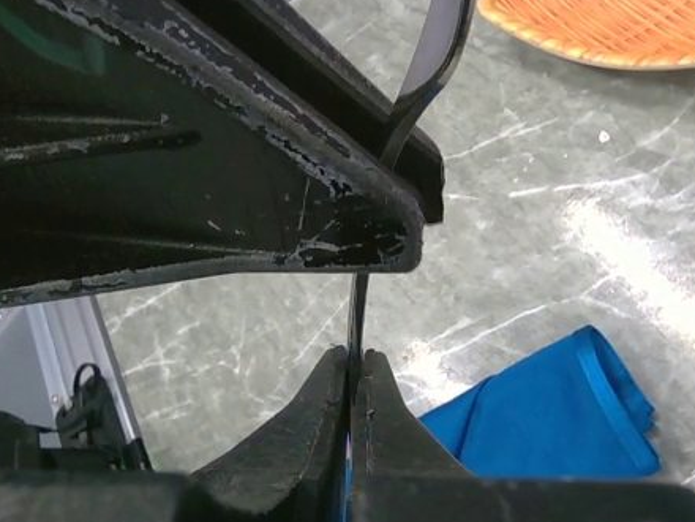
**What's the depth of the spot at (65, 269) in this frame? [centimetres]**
About 9.9 centimetres.

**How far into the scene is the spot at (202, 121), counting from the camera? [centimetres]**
About 8.5 centimetres.

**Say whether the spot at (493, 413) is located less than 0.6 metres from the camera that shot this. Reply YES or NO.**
YES.

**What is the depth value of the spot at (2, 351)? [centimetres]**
About 69.9 centimetres.

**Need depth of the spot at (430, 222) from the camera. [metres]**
About 0.100 metres.

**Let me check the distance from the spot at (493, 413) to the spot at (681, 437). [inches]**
About 3.8 inches.

